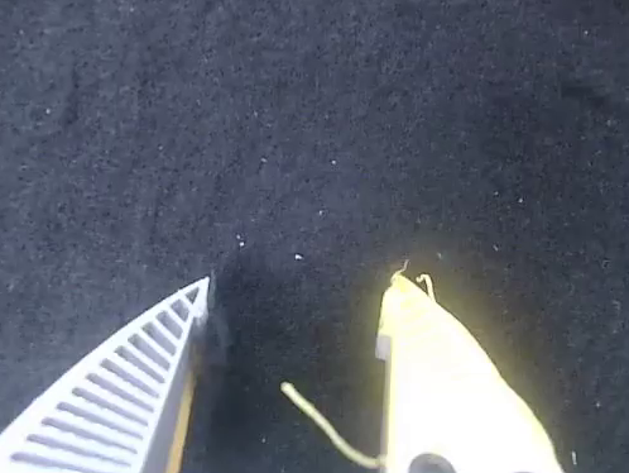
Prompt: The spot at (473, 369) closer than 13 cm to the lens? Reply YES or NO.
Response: YES.

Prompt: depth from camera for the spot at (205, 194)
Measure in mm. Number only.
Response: 131

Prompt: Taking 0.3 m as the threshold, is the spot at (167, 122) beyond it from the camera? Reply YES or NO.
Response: NO.

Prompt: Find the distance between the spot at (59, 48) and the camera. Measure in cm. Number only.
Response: 12.8

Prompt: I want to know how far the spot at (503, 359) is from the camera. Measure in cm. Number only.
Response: 14.0

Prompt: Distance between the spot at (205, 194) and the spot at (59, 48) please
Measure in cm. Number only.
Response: 4.7

